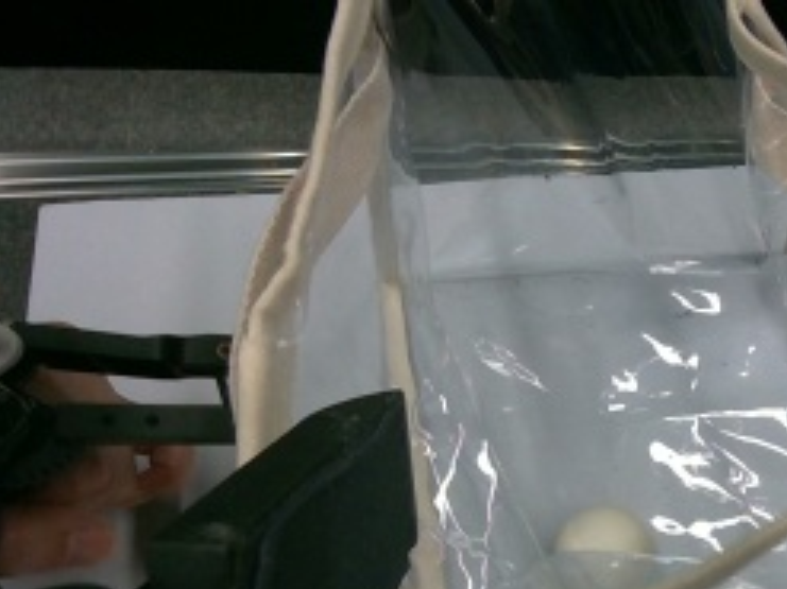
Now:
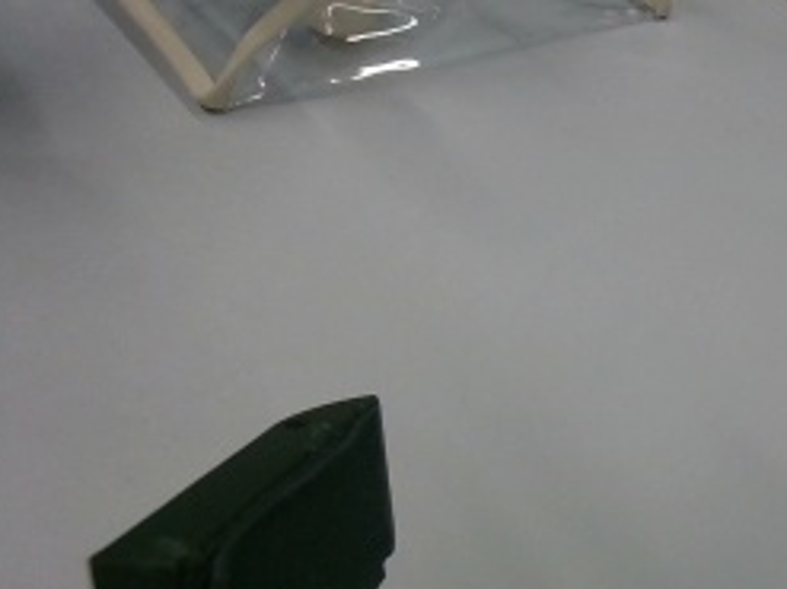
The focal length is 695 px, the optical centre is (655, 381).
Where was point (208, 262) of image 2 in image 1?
out of view
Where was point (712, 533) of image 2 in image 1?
out of view
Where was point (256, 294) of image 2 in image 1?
out of view
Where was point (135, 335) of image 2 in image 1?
out of view
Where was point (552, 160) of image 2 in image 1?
out of view
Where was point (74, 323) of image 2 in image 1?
out of view
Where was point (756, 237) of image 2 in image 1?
out of view
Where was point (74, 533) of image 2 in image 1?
out of view
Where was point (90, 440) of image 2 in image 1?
out of view
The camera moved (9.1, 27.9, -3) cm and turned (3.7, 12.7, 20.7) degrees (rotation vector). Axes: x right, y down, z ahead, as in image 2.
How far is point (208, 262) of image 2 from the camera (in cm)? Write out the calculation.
Same point in image 1: out of view, so can't triangulate
Depth ≈ 22.9 cm
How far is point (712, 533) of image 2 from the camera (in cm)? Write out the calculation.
Same point in image 1: out of view, so can't triangulate
Depth ≈ 19.9 cm
